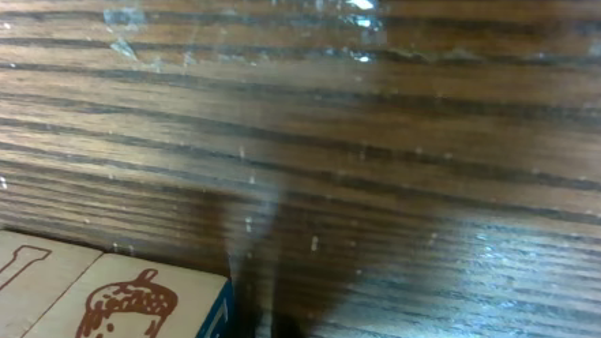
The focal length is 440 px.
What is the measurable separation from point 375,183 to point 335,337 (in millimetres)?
38

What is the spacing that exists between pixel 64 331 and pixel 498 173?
3.11 inches

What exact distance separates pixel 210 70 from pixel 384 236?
0.040 meters

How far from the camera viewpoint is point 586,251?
2.74 inches

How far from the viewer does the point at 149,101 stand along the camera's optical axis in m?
0.076

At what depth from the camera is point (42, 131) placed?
0.279 feet

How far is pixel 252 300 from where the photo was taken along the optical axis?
0.093 metres

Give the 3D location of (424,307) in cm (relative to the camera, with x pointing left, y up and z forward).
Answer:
(-2.3, -2.6, 8.3)

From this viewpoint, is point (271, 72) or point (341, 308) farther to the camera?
point (341, 308)

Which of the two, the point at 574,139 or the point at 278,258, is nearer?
the point at 574,139

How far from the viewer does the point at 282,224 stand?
3.20 inches

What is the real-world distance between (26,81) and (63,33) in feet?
0.048

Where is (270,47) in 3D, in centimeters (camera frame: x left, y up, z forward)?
(0.5, 1.8, 6.6)

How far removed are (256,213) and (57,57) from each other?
45 mm

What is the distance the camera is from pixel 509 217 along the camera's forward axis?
0.230 ft

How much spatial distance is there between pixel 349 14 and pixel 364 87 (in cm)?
1.1

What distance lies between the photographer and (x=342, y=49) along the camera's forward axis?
6.4 cm

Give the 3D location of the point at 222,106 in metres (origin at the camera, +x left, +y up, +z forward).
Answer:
(0.013, 0.010, 0.073)

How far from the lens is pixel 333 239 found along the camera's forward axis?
80mm

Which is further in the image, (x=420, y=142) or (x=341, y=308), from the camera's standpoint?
(x=341, y=308)

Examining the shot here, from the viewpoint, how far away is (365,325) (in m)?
0.088
